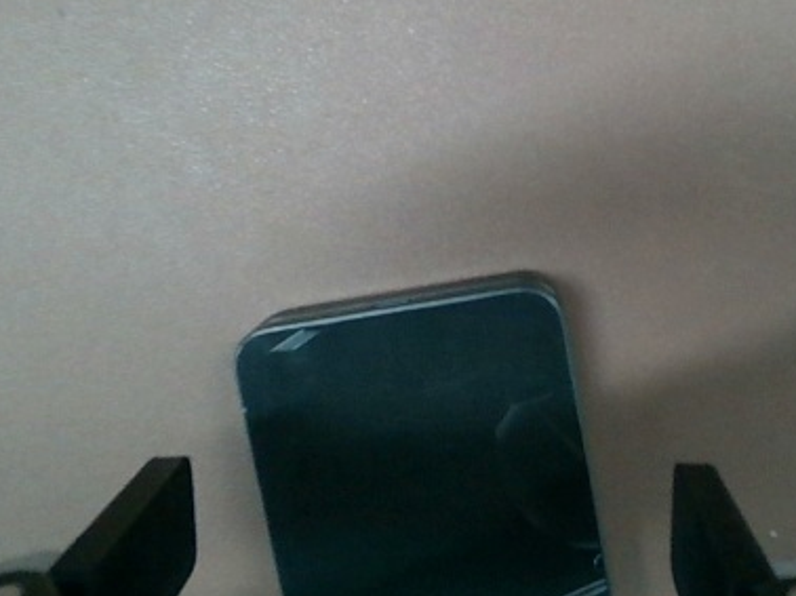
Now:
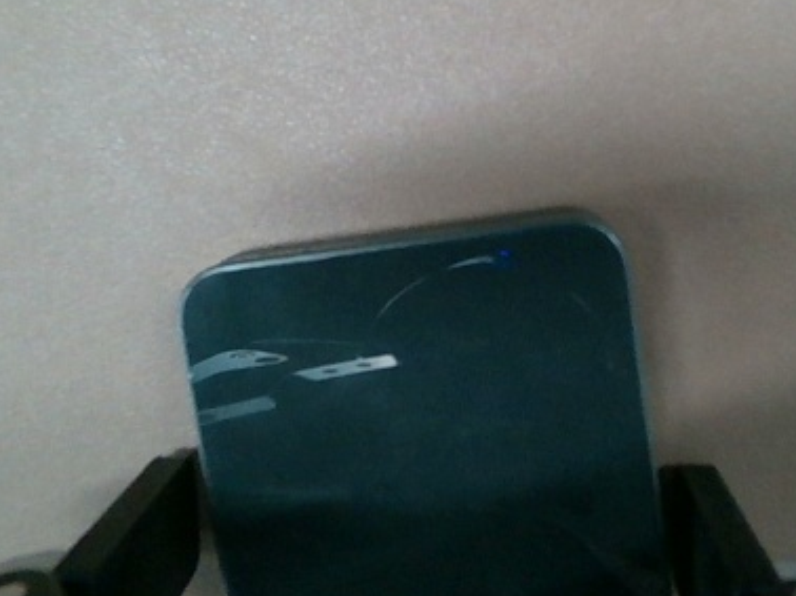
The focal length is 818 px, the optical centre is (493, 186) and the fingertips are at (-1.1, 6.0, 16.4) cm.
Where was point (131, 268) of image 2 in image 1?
[192, 326]
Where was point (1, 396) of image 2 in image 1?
[97, 427]
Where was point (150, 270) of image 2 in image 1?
[207, 327]
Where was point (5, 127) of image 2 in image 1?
[92, 222]
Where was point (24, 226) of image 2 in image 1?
[109, 297]
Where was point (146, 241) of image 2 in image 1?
[202, 304]
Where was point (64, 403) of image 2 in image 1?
[145, 430]
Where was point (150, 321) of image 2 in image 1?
[209, 366]
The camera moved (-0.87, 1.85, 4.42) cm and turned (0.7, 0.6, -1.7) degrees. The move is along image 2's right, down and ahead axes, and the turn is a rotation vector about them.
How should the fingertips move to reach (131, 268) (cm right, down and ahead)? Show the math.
Same point in image 1: (192, 326)
Lens distortion: small
With the camera's turn undone = (192, 326) rotated by (-0.7, -0.6, 1.7) degrees = (177, 328)
Disparity in y = 328 − 268 = 60 px
Pixels from centre = 328 − 186 = 142 px
Depth = (focal length × move down − pixels from centre × move ahead) / disparity = (818 × 1.85 − 142 × 4.42) / 60 = (1513.3 − 627.64) / 60 = 885.66 / 60 = 14.8 cm
Right of the camera = (x − centre x) × depth / focal length = (131 − 493) × 14.8 / 818 = -6.5 cm
Down from the camera = (y − centre y) × depth / focal length = (268 − 186) × 14.8 / 818 = 1.5 cm
From the fingertips = (right, down, depth) − fingertips = (-6.5, 1.5, 14.8) − (-1.1, 6.0, 16.4) = (-5.4, -4.5, -1.6) cm
Between the fingers? no
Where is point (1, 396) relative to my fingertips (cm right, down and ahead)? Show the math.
Same point in image 1: (97, 427)
Lens distortion: small
With the camera's turn undone = (97, 427) rotated by (-0.7, -0.6, 1.7) degrees = (78, 427)
Disparity in x = 78 − 1 = 77 px
Pixels from centre = 78 − 493 = -415 px
Depth = (focal length × move right − pixels from centre × move ahead) / disparity = (818 × (-0.87) − (-415) × 4.42) / 77 = (-711.66 − (-1834.3)) / 77 = 1122.64 / 77 = 14.6 cm
Right of the camera = (x − centre x) × depth / focal length = (1 − 493) × 14.6 / 818 = -8.8 cm
Down from the camera = (y − centre y) × depth / focal length = (396 − 186) × 14.6 / 818 = 3.7 cm
From the fingertips = (right, down, depth) − fingertips = (-8.8, 3.7, 14.6) − (-1.1, 6.0, 16.4) = (-7.7, -2.3, -1.8) cm
Between the fingers? no
